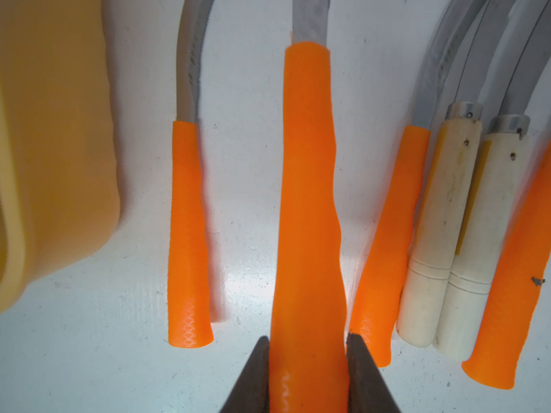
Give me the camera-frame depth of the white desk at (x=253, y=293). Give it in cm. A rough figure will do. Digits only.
17

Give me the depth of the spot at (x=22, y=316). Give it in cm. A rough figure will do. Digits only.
20

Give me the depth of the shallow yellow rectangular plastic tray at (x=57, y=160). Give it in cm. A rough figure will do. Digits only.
12

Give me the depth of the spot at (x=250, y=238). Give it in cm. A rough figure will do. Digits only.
16

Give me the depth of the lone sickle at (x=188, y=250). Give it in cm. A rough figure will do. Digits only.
15

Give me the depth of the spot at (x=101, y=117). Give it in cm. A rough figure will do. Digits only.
14

